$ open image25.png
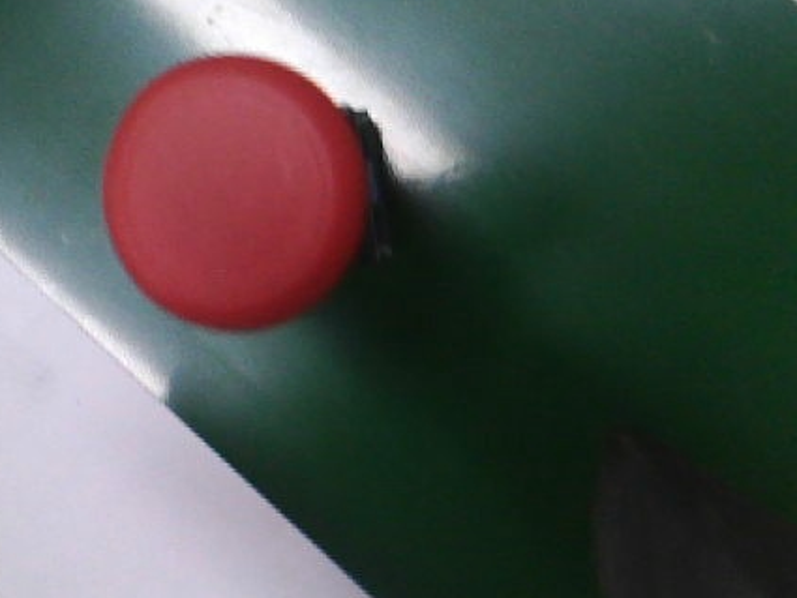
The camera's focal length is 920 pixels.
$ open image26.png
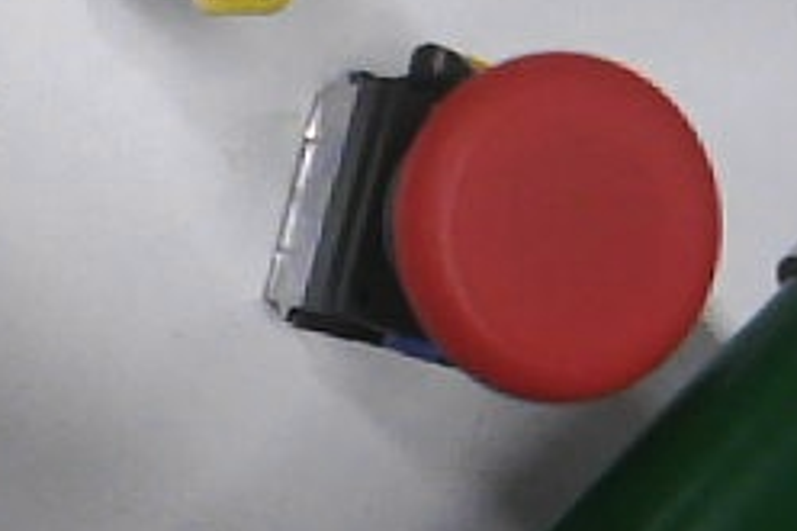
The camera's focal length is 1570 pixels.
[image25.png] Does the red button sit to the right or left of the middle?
Left
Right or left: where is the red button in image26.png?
Right
